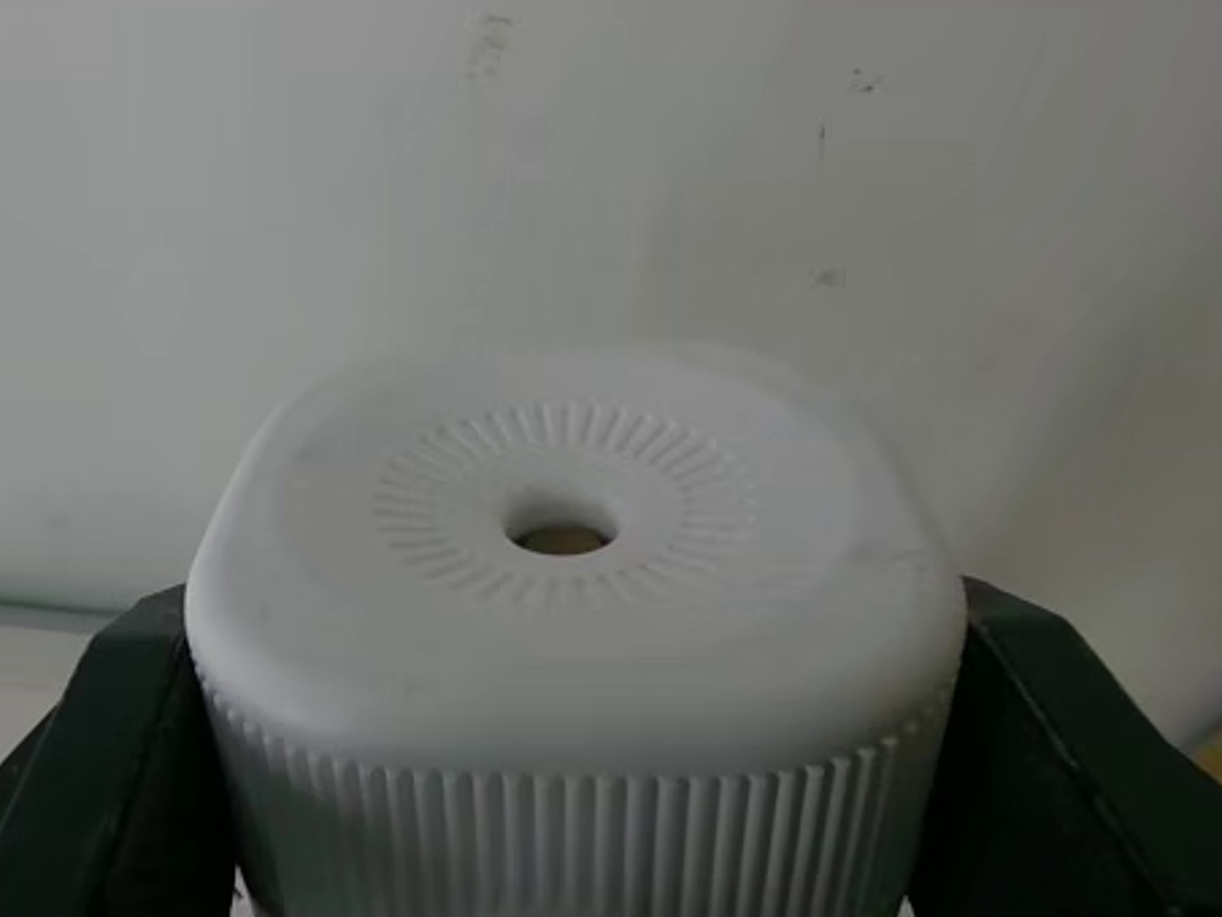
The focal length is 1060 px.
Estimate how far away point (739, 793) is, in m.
0.065
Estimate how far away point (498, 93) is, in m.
0.185
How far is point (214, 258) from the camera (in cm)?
20.6
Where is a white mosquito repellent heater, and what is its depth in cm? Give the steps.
Pixel: (574, 639)
Opposite edges: (217, 731), (942, 731)
Apparent size = 942 − 217 = 725 px
Real size ≈ 4.9 cm
Depth = focal length × real size / apparent size = 1060 × 4.9 / 725 = 7.2 cm
